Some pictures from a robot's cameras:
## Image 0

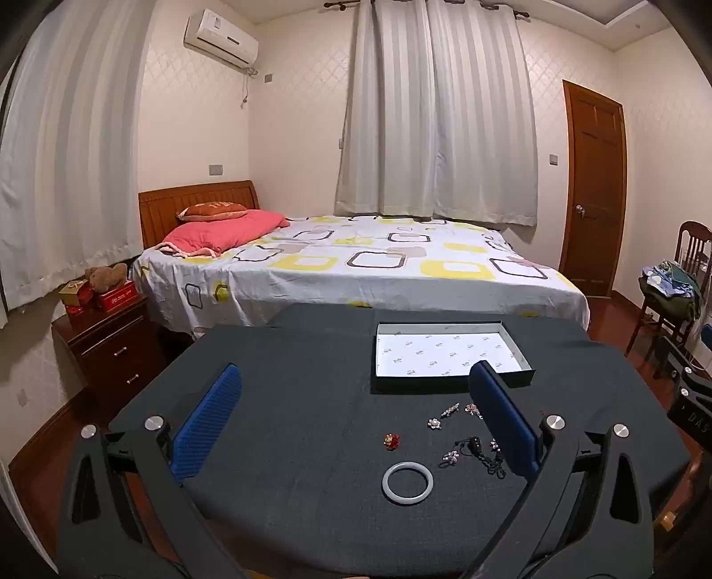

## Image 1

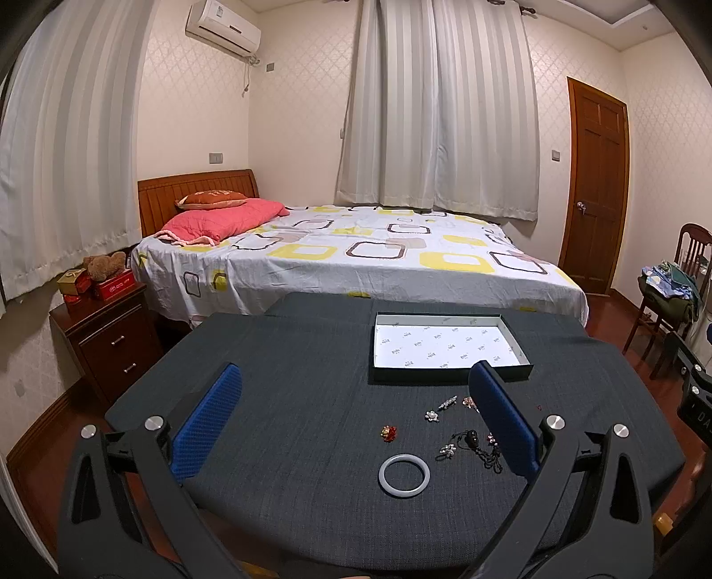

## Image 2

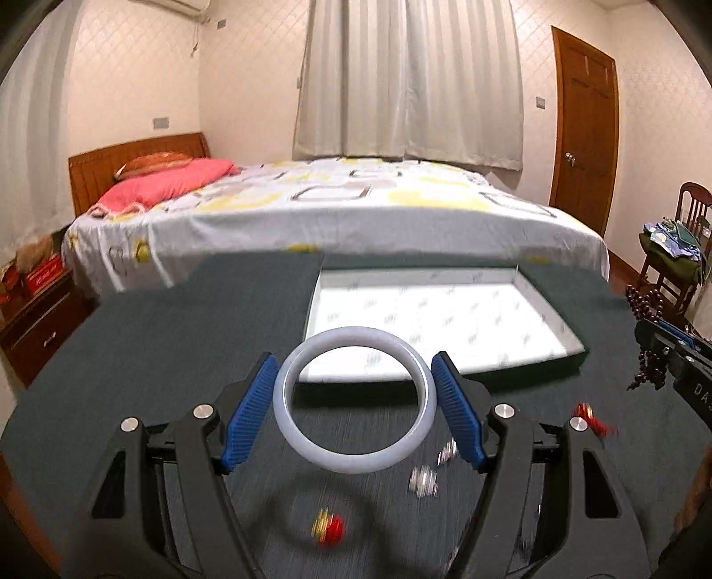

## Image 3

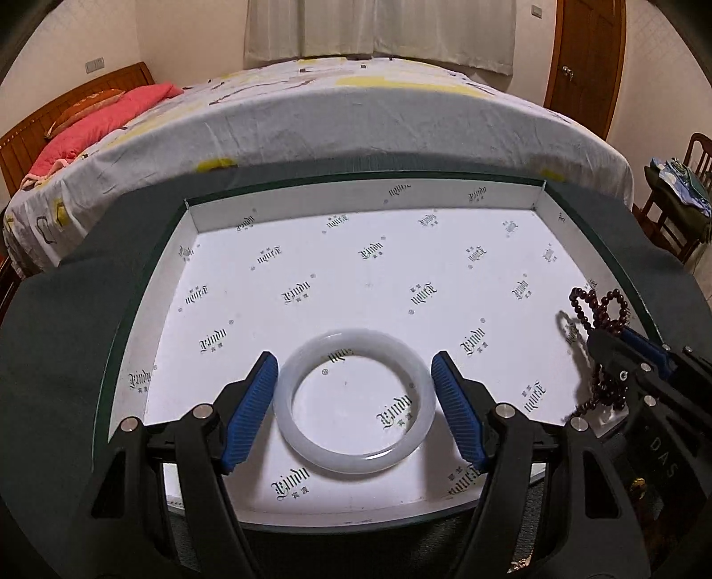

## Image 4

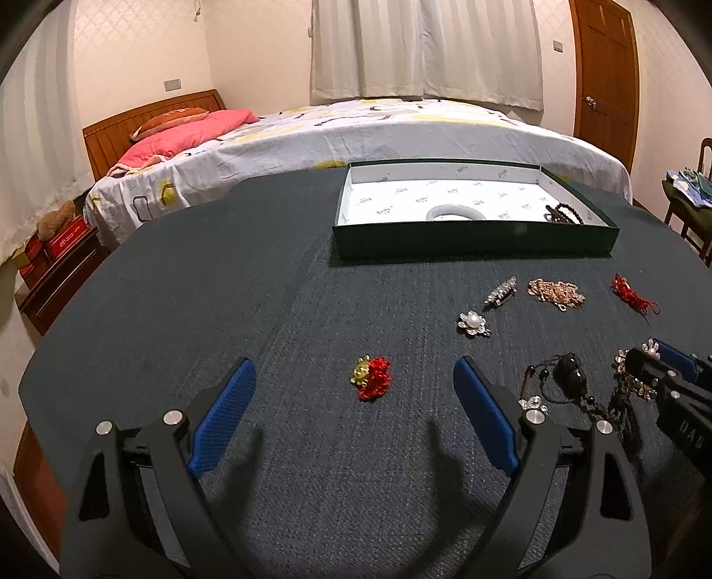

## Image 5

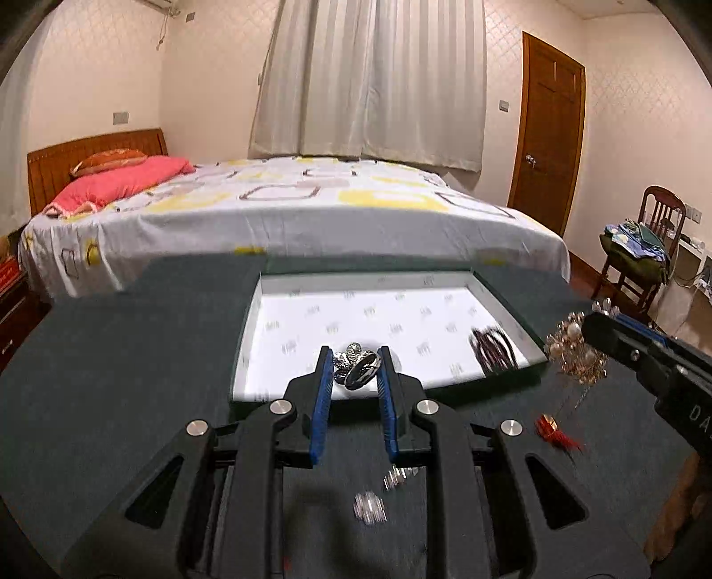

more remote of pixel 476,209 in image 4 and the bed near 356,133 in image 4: bed near 356,133 in image 4
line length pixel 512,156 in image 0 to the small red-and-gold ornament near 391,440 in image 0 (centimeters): 223.4
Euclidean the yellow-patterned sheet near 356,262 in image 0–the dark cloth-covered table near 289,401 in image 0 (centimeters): 66.2
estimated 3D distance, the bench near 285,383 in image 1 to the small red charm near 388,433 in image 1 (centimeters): 21.3
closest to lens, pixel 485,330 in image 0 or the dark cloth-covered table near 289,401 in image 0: dark cloth-covered table near 289,401 in image 0
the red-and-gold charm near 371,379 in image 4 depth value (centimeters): 14.2
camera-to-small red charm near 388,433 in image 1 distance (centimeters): 36.8
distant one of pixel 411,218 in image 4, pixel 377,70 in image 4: pixel 377,70 in image 4
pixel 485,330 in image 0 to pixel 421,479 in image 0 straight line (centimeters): 44.4
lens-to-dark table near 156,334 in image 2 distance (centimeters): 31.3
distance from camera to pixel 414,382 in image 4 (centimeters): 15.1
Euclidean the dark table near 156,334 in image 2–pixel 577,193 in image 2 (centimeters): 274.2
